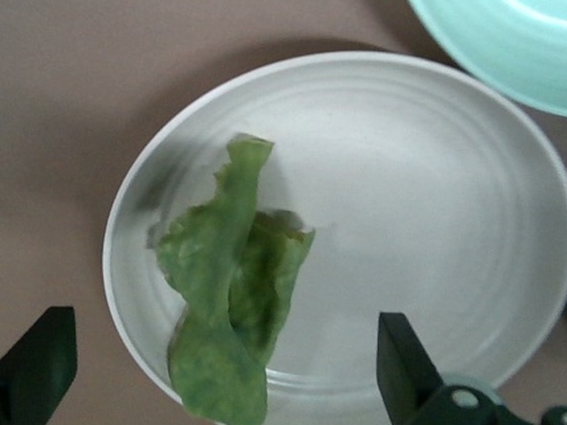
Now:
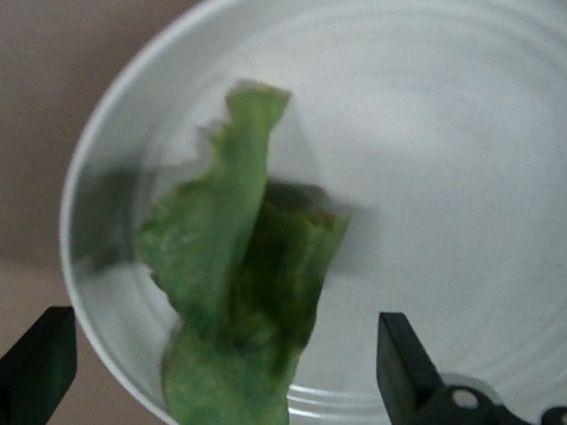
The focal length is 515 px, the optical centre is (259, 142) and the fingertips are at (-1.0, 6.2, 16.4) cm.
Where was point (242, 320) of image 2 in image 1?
[236, 308]
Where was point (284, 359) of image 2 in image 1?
[266, 336]
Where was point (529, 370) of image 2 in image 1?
[451, 353]
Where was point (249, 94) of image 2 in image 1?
[244, 144]
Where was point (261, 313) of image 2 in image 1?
[250, 302]
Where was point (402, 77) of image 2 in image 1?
[352, 133]
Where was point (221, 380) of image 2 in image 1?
[219, 355]
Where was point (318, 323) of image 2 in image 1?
[291, 311]
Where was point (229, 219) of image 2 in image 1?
[229, 233]
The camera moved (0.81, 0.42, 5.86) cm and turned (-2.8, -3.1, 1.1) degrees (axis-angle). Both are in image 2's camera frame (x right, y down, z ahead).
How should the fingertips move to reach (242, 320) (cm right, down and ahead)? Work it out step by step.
Same point in image 1: (236, 308)
Lens distortion: small
With the camera's turn undone = (236, 308) rotated by (2.8, 3.1, -1.1) degrees = (267, 281)
Shift in y = 281 - 320 = -39 px
Pixels from centre = 281 - 142 = 139 px
Depth = (focal length · move down - pixels from centre · move ahead) / shift = (515 · 0.42 - 139 · 5.86) / (-39) = (216.3 - 814.54) / (-39) = -598.24 / (-39) = 15.3 cm
Right of the camera = (x - centre x) · depth / focal length = (242 - 259) · 15.3 / 515 = -0.5 cm
Down from the camera = (y - centre y) · depth / focal length = (320 - 142) · 15.3 / 515 = 5.3 cm
From the fingertips = (right, down, depth) - fingertips = (-0.5, 5.3, 15.3) - (-1.0, 6.2, 16.4) = (0.5, -0.9, -1.1) cm
Is that point where the fingertips would close? yes
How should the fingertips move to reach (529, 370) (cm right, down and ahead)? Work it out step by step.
Same point in image 1: (451, 353)
Lens distortion: small
With the camera's turn undone = (451, 353) rotated by (2.8, 3.1, -1.1) degrees = (483, 324)
Shift in x = 483 - 529 = -46 px
Pixels from centre = 483 - 259 = 224 px
Depth = (focal length · move right - pixels from centre · move ahead) / shift = (515 · 0.81 - 224 · 5.86) / (-46) = (417.15 - 1312.64) / (-46) = -895.49 / (-46) = 19.5 cm
Right of the camera ≈ 10.4 cm
Down from the camera ≈ 8.7 cm
From the fingertips = (right, down, depth) - fingertips = (10.4, 8.7, 19.5) - (-1.0, 6.2, 16.4) = (11.4, 2.5, 3.1) cm
Is that point where the fingertips would close? no
